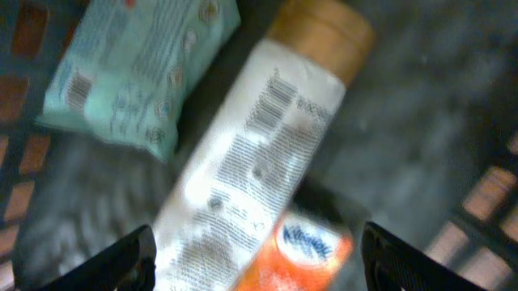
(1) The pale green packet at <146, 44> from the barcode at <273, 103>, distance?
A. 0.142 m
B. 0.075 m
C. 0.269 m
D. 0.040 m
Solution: B
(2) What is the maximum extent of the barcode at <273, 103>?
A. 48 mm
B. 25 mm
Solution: B
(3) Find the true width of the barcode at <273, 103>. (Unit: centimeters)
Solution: 1.2 cm.
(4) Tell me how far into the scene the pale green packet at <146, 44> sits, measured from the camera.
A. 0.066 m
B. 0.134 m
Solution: B
